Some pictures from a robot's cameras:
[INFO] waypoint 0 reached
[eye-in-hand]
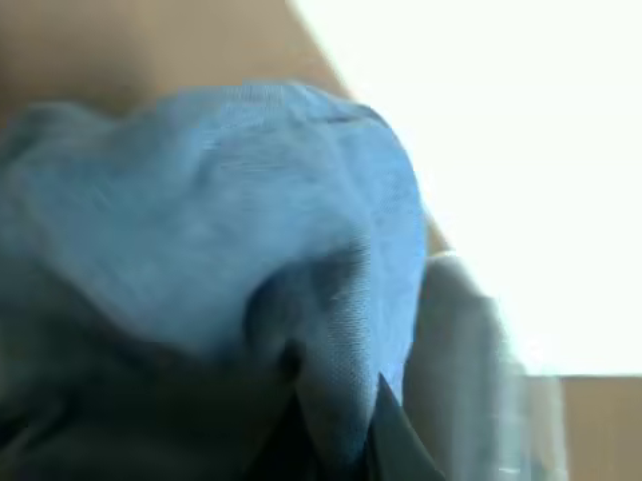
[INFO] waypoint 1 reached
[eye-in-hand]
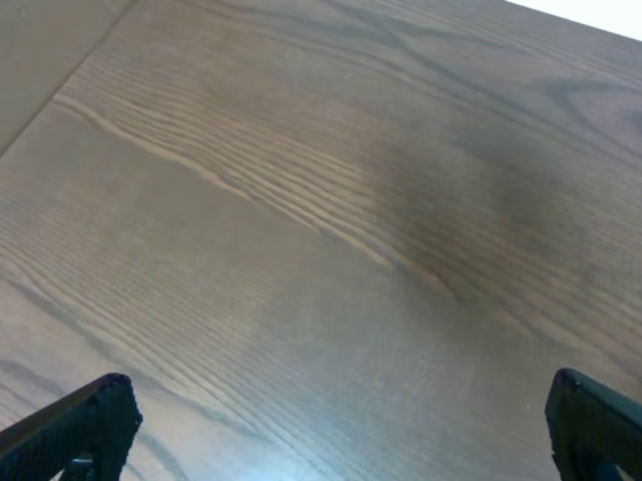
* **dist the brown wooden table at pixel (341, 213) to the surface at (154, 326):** 20.8 cm
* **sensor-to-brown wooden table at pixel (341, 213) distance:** 42.8 cm
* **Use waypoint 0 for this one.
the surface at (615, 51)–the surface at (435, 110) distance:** 18.8 cm
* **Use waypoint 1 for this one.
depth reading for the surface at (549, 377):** 35.6 cm
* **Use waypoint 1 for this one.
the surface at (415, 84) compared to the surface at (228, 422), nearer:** the surface at (228, 422)
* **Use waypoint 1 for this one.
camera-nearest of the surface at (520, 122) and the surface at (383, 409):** the surface at (383, 409)
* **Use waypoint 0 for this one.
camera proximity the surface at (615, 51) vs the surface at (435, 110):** the surface at (615, 51)
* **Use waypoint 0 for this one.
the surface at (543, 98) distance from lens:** 48.4 cm
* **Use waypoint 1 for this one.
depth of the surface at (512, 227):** 40.3 cm
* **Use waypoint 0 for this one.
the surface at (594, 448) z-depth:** 99.6 cm
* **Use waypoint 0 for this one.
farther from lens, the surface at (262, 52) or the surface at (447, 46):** the surface at (447, 46)
